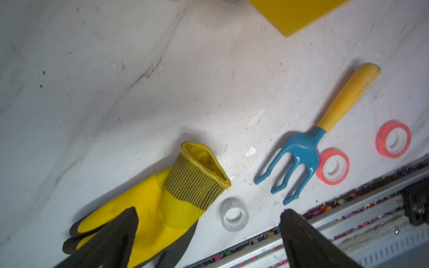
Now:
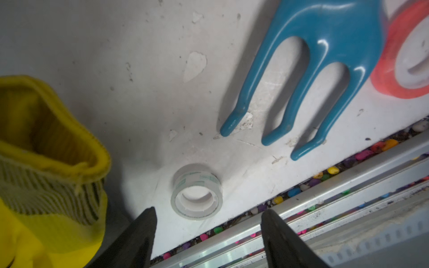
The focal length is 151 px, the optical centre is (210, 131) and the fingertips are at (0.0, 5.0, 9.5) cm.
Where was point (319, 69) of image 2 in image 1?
[297, 165]
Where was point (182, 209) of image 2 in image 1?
[225, 223]
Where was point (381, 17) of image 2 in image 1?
[317, 152]
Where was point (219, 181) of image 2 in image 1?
[246, 209]
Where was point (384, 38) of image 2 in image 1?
[318, 159]
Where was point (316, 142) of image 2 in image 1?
[294, 197]
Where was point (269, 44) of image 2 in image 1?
[281, 152]
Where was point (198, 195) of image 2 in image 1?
[232, 216]
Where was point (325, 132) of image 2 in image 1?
[299, 192]
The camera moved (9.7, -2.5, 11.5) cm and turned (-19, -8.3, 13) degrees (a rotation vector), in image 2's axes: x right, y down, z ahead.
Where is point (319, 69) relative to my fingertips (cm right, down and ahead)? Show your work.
Same point in image 1: (297, 165)
Lens distortion: small, but non-square pixels can throw off triangulation
Depth ≈ 8.4 cm
Right of the camera ≈ 6.1 cm
Down from the camera ≈ -3.3 cm
From the fingertips = (right, down, depth) - fingertips = (6.1, -3.3, 8.4) - (0.0, 5.0, 9.5) = (6.1, -8.3, -1.1) cm
Between the fingers? no
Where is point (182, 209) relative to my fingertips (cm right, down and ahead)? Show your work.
Same point in image 1: (225, 223)
Lens distortion: small
Without the rotation = (225, 223) rotated by (19, 8.3, -13) degrees = (258, 159)
Parallax in x = 258 - 182 = 76 px
Pixels from centre = 258 - 210 = 48 px
Depth = (focal length · move right - pixels from centre · move ahead) / parallax = (151 · 9.7 - 48 · 11.5) / 76 = (1464.7 - 552) / 76 = 912.7 / 76 = 12.0 cm
Right of the camera ≈ -2.2 cm
Down from the camera ≈ 5.7 cm
From the fingertips = (right, down, depth) - fingertips = (-2.2, 5.7, 12.0) - (0.0, 5.0, 9.5) = (-2.2, 0.7, 2.5) cm
Between the fingers? no
